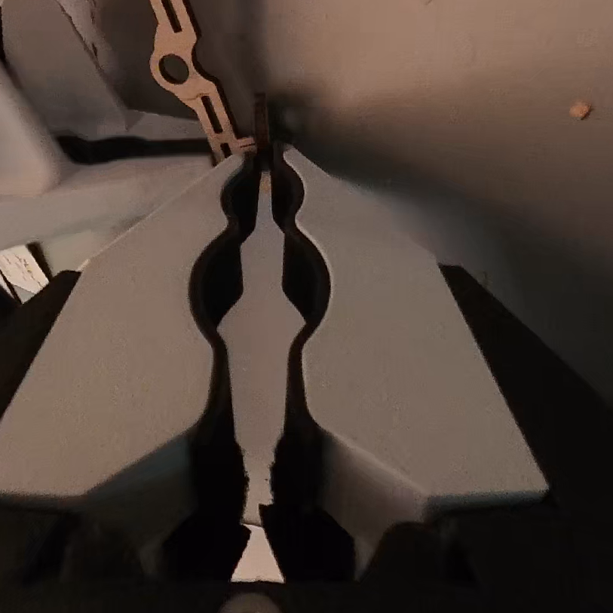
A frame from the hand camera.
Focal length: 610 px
The picture puts the point at <33, 343> at a depth of 82 mm.
Of the point at <7, 565> and the point at <218, 350>, the one with the larger depth is the point at <218, 350>.
A string stretched from the point at <532, 250> to the point at <556, 176> would measure 16 mm.
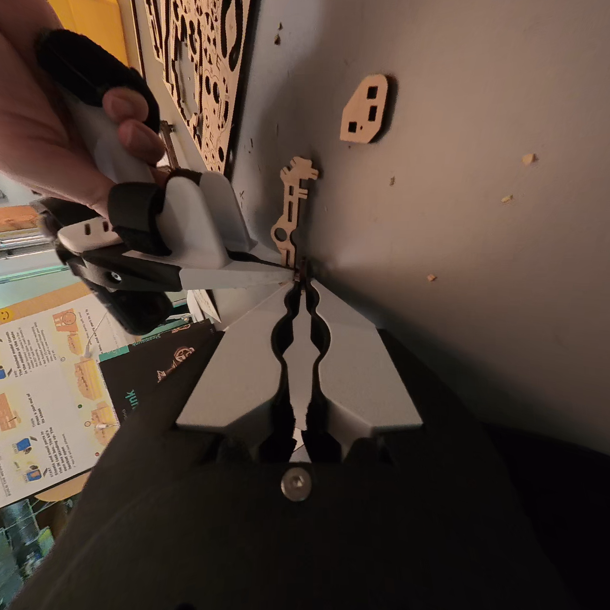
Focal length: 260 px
The picture puts the point at <184, 180> at a depth of 127 mm.
Of the point at <295, 356> and the point at <139, 128>, the one with the larger depth is the point at <295, 356>.
A string stretched from the point at <469, 99> to the point at <451, 109> would measure 5 mm.
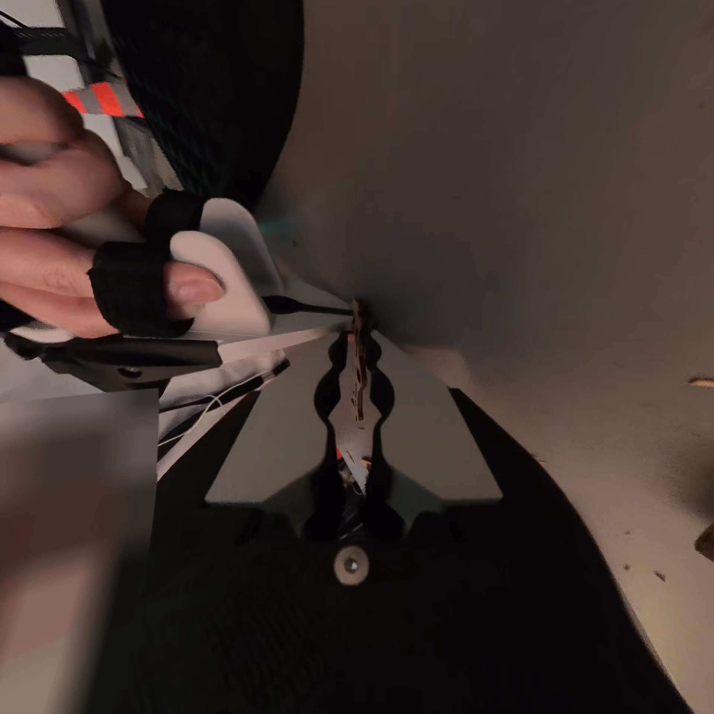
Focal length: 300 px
The picture puts the point at <654, 490> at a depth of 84 mm.
Of the point at <197, 132> and the point at <308, 162>, the one with the larger depth is the point at <197, 132>.
A string stretched from the point at <308, 162> to the point at <654, 490> would measure 164 mm.
